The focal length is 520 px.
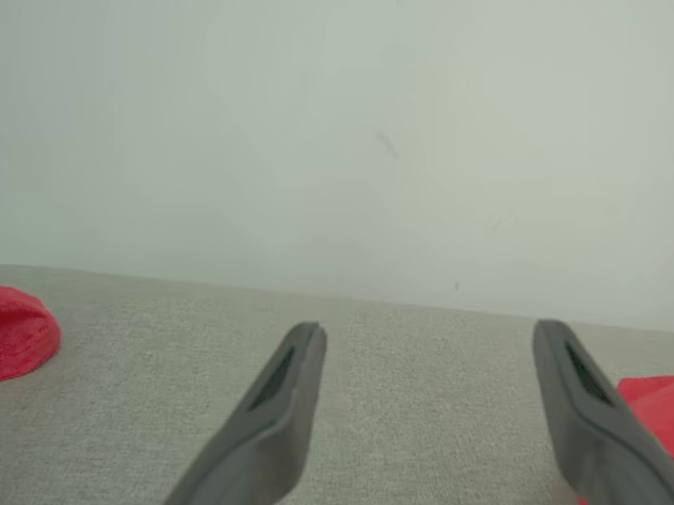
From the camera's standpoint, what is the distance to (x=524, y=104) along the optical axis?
2.040 feet

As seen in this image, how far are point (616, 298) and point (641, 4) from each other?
1.305 feet

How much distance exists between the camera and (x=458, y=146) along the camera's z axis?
640 mm

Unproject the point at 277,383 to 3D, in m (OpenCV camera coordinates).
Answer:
(-0.010, 0.023, 0.091)

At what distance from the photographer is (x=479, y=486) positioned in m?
0.24

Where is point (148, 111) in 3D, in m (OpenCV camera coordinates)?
(-0.203, -0.153, 0.619)

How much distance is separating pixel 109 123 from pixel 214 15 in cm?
16.6

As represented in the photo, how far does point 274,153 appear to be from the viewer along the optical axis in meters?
0.64

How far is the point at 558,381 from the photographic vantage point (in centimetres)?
7.8

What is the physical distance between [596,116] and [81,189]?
625 millimetres

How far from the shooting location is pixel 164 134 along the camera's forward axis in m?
0.63

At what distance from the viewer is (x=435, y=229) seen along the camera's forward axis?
0.68 metres

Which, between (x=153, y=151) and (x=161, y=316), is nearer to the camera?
(x=161, y=316)

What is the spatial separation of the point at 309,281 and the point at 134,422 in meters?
0.45

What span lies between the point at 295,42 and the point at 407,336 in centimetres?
37.4

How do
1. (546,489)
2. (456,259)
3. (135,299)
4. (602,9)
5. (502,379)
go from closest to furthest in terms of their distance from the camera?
1. (546,489)
2. (502,379)
3. (135,299)
4. (602,9)
5. (456,259)

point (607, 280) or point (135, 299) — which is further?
point (607, 280)

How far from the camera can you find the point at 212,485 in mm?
71

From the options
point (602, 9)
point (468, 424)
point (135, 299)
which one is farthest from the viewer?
point (602, 9)

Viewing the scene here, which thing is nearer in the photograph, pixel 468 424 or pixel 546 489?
pixel 546 489

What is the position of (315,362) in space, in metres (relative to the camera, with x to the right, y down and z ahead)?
(-0.004, 0.021, 0.098)

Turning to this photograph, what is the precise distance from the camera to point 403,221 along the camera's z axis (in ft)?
2.21

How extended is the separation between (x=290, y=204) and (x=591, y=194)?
1.300 feet
